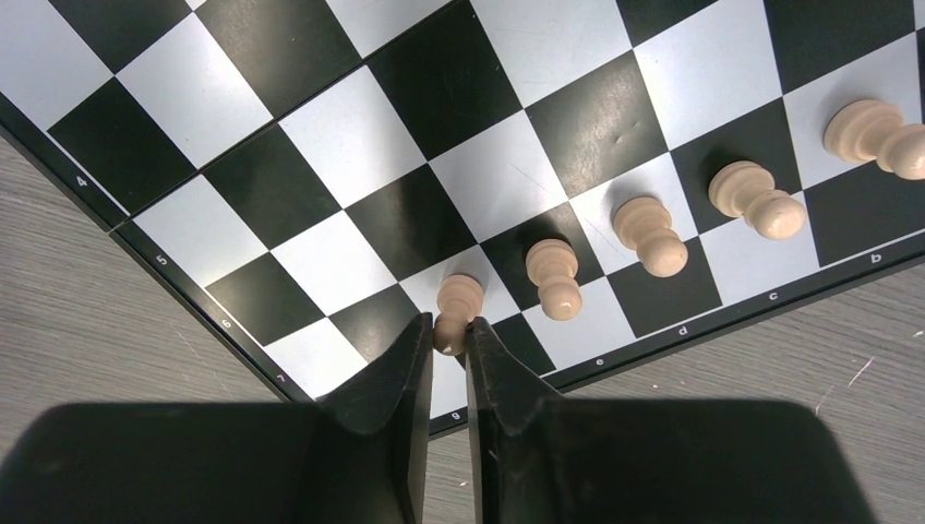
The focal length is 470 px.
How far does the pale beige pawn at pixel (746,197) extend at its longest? About 2.8cm
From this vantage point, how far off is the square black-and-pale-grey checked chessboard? About 14.0cm
